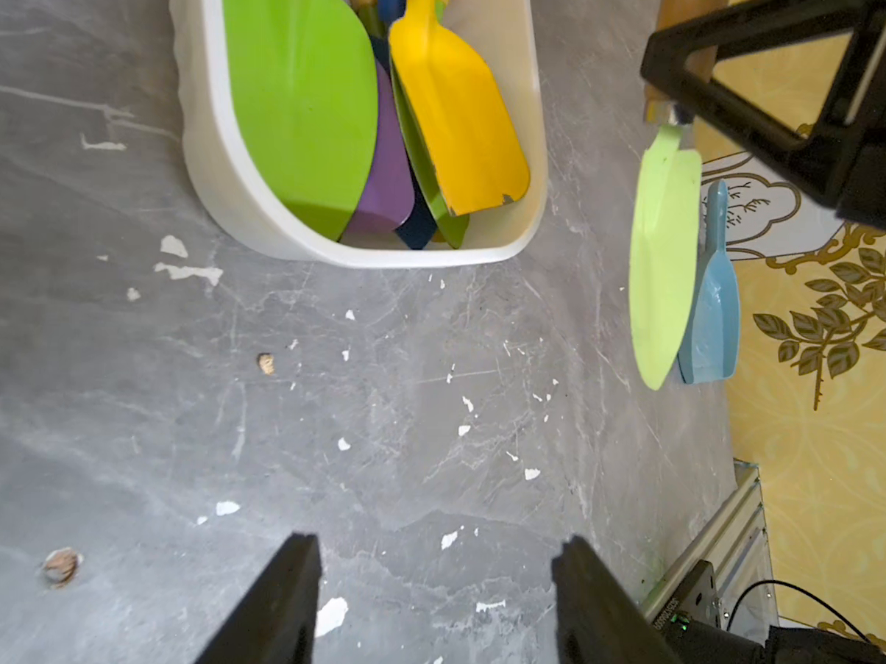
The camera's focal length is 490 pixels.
Query: My fingers need to get to the white storage box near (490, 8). Left or right, up or down, forward or back, by how much each?
Result: right by 3.5 centimeters, up by 9.3 centimeters and forward by 23.4 centimeters
